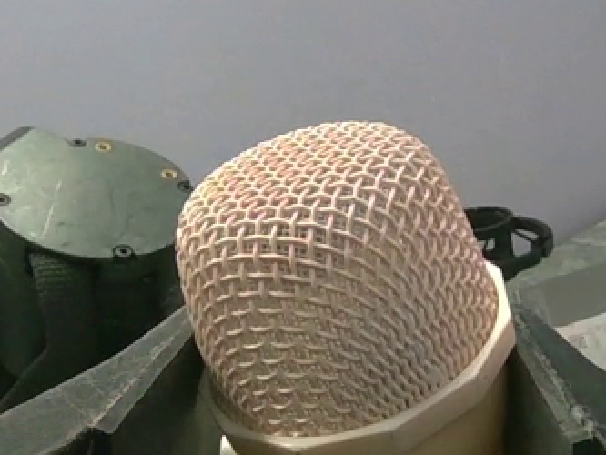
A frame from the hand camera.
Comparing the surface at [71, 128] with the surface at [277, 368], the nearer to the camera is the surface at [277, 368].
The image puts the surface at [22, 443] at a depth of 8.6 cm.
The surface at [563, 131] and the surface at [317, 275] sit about 77.9 cm from each other.
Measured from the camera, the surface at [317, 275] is 10.6 cm away.
